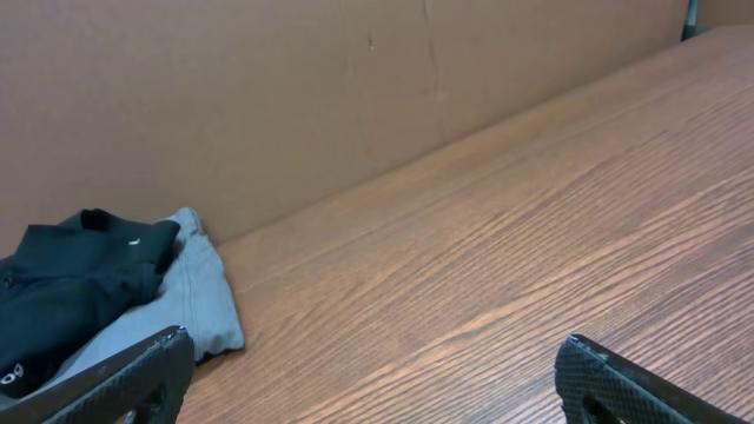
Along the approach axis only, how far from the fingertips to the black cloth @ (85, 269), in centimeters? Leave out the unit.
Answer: 24.4
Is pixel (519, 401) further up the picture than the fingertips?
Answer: no
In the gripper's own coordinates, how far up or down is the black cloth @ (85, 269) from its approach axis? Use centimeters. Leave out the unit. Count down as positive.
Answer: 14.6
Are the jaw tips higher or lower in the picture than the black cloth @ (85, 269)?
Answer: lower
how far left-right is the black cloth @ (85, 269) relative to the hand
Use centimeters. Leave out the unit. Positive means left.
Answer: 29.4
